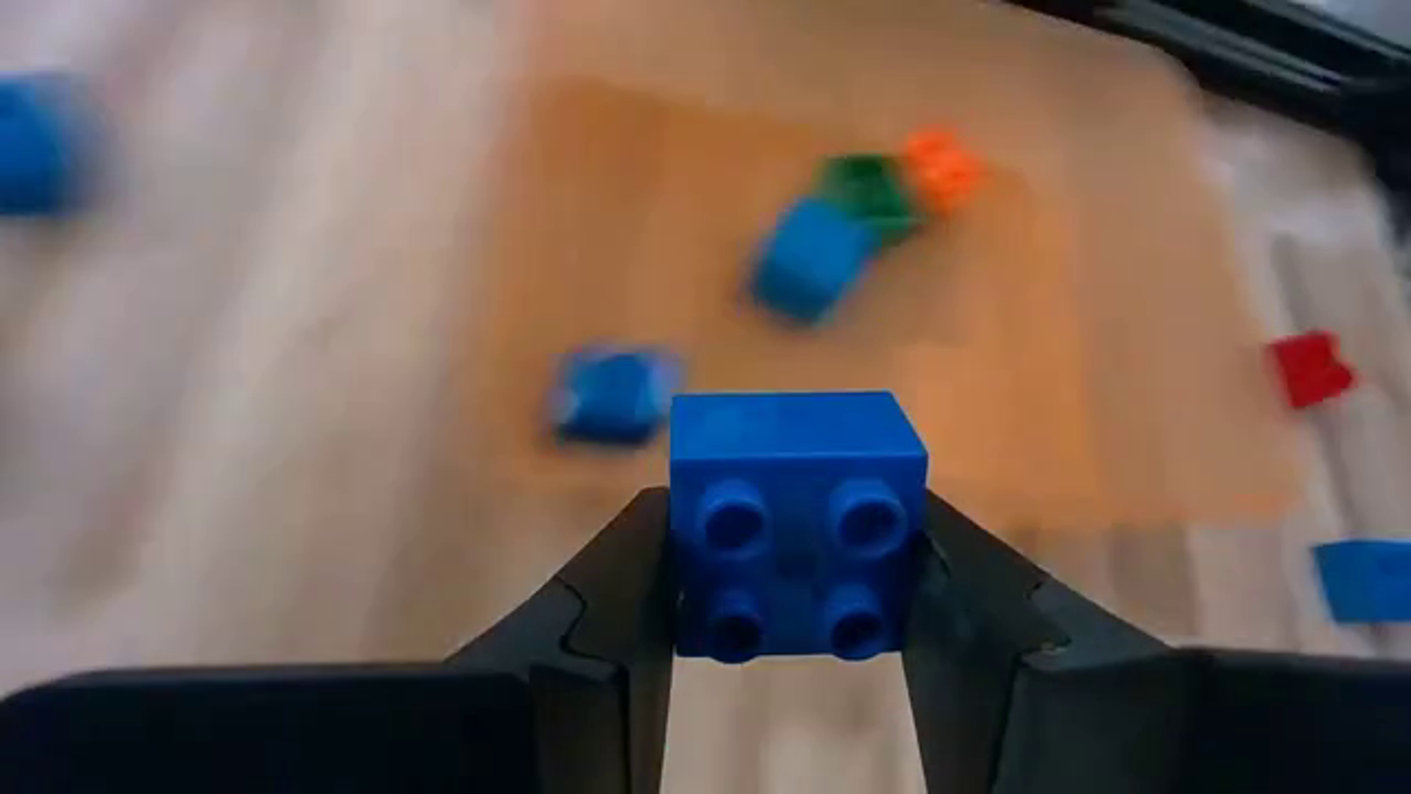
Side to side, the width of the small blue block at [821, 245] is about 3.4 centimeters.
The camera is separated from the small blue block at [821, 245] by 25.6 centimeters.
